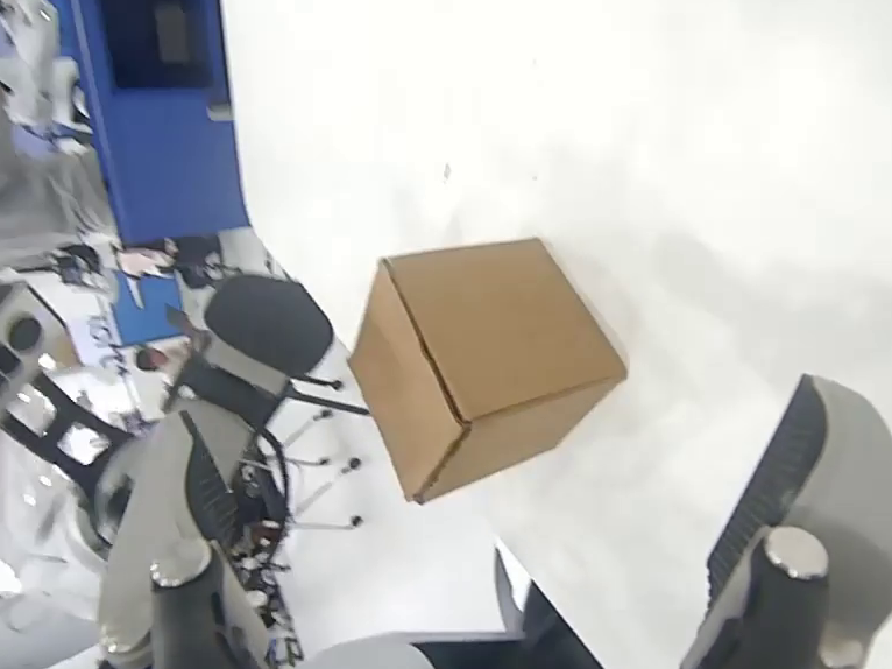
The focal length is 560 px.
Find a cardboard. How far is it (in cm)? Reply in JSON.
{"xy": [476, 364], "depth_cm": 21.1}
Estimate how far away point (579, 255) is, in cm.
24.6
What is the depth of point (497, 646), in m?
0.859
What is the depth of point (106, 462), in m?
0.293
